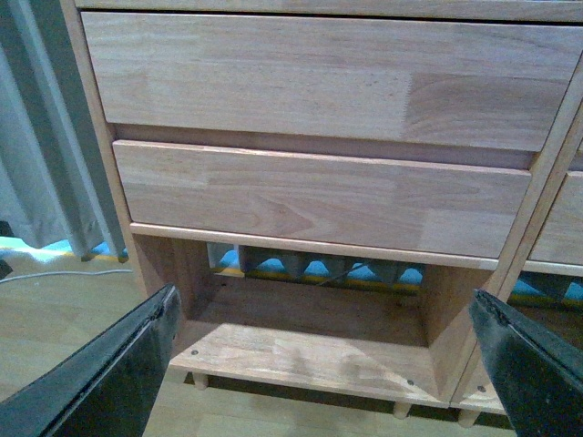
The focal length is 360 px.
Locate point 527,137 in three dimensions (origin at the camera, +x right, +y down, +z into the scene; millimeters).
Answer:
(268, -97, 408)

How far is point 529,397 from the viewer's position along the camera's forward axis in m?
0.079

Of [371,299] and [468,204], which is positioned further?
[371,299]

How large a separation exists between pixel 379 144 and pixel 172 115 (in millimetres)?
260

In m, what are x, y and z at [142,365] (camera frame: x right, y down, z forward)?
(-0.033, 0.032, 0.081)

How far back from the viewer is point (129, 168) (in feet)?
1.659

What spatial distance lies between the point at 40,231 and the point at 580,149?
139.6cm

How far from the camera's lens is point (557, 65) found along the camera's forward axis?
1.199ft

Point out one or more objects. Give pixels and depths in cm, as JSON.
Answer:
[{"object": "wooden floor", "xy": [56, 309], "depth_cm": 100.1}, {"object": "curtain", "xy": [42, 145], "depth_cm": 97.7}]

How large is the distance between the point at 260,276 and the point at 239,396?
1.122ft

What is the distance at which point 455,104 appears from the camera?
15.68 inches

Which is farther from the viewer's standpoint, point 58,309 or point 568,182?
point 58,309

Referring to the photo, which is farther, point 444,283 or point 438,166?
point 444,283

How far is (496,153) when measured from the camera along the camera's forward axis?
1.412 feet

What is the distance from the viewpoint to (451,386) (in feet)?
2.164

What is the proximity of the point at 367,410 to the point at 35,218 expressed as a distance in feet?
3.724

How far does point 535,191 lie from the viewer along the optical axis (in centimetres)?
43.9

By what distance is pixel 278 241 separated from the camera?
53.1 centimetres
